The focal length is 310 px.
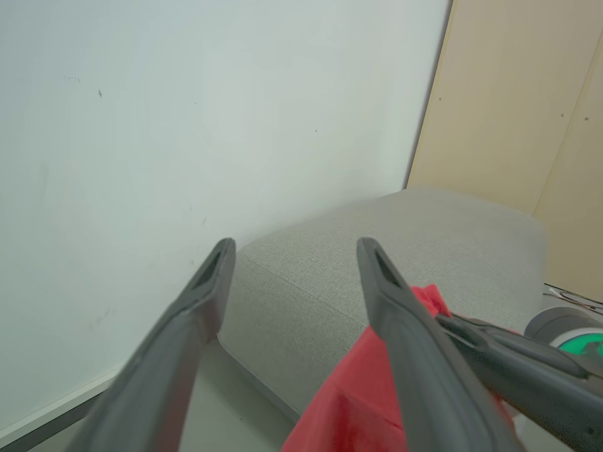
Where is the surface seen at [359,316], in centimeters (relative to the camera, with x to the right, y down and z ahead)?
(9.0, 14.0, 47.1)

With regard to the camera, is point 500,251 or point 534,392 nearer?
point 534,392

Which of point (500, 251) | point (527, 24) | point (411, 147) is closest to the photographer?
point (500, 251)

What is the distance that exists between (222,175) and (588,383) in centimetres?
63.4

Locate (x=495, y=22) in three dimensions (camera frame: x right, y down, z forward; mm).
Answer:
(707, -743, 1122)

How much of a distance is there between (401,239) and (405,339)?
0.604 metres

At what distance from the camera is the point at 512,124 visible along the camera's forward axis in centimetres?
118.7

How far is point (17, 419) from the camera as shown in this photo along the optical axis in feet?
1.456

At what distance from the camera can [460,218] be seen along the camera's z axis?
31.82 inches

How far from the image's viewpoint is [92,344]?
0.520 meters

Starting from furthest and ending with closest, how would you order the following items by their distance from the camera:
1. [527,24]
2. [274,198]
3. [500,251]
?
[527,24]
[274,198]
[500,251]

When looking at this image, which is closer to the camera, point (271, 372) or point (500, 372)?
point (500, 372)

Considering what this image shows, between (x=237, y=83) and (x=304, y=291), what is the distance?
43.3cm

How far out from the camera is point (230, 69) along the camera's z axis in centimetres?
59.8

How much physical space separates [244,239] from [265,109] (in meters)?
0.312

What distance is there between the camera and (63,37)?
1.235 ft

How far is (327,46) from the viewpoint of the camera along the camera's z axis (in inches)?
31.50

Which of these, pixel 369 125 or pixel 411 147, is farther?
pixel 411 147

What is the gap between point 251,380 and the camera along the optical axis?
0.617 metres

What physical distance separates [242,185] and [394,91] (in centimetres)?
79.4

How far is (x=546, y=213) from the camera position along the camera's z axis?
120.1 cm

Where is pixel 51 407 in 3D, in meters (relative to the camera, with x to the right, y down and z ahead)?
(-0.434, 0.314, 0.484)

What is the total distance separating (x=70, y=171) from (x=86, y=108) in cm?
9.1
